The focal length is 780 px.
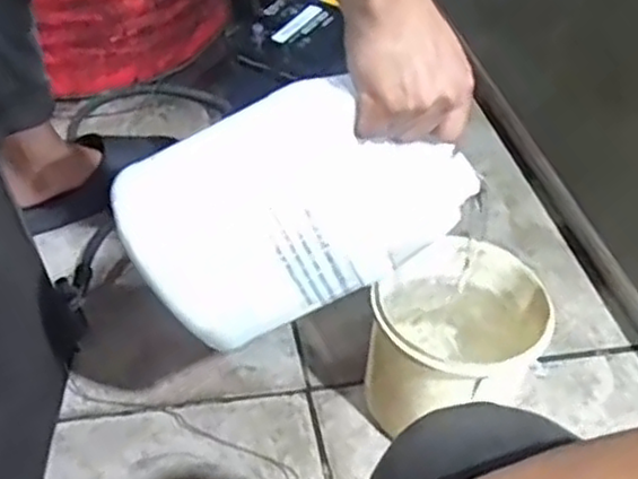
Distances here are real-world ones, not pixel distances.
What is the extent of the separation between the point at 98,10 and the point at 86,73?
0.357 ft

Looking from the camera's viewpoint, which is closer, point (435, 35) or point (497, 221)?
point (435, 35)

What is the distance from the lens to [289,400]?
0.91 m

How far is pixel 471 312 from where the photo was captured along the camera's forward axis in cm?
87.5

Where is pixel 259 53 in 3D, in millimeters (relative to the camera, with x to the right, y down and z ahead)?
(-87, -271, 1140)

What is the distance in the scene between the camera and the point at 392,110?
1.774 feet

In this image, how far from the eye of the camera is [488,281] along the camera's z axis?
34.21 inches

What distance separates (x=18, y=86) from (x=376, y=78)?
568 millimetres

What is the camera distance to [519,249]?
110.1 centimetres

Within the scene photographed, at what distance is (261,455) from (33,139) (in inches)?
19.43

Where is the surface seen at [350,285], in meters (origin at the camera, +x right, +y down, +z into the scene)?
(0.025, 0.037, 0.632)

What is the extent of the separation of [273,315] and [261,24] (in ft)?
2.10

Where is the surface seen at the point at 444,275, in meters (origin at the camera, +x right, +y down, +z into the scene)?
(0.139, 0.040, 0.882)

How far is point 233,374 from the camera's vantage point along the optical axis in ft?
3.08

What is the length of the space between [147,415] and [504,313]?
1.361ft

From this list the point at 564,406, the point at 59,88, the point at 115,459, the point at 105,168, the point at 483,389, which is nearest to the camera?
the point at 483,389

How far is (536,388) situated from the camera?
0.94 metres

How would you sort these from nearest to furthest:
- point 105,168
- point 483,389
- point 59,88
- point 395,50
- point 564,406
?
point 395,50 < point 483,389 < point 564,406 < point 105,168 < point 59,88

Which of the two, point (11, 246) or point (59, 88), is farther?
point (59, 88)

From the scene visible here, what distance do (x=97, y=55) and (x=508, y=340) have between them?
0.80 m

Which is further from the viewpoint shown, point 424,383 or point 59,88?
point 59,88

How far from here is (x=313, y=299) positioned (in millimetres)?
630

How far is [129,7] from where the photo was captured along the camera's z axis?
1236mm
